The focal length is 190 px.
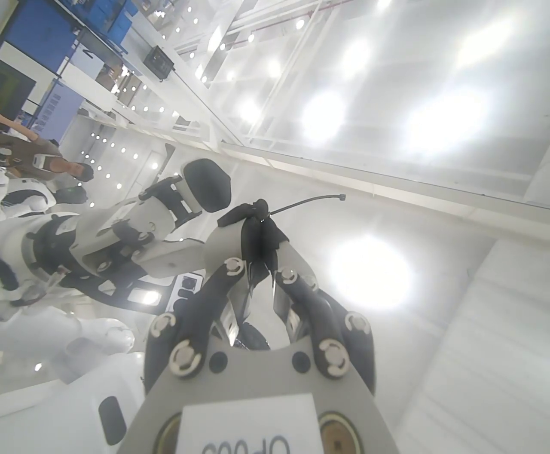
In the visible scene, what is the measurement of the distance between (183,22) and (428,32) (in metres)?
5.80

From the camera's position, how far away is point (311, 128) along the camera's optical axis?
4310 millimetres

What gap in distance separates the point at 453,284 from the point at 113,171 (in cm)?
855.7

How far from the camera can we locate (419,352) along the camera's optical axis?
124.25 inches

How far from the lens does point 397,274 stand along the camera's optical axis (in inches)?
135.50

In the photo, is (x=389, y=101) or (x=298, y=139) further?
(x=298, y=139)

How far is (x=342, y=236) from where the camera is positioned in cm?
395.6

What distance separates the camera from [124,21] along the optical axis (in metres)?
3.96

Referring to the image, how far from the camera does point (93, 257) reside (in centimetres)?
14.3

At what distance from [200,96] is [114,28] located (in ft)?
6.32

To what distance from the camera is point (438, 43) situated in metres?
3.17

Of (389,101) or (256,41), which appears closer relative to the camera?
(389,101)

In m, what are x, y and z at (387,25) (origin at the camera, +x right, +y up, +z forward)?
(2.328, 3.792, 3.628)

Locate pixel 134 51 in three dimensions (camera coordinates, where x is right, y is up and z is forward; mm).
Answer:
(-2865, 3844, 4232)

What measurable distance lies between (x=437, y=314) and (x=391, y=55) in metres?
4.63

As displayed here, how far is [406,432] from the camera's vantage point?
3086 mm

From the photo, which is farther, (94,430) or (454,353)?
(454,353)
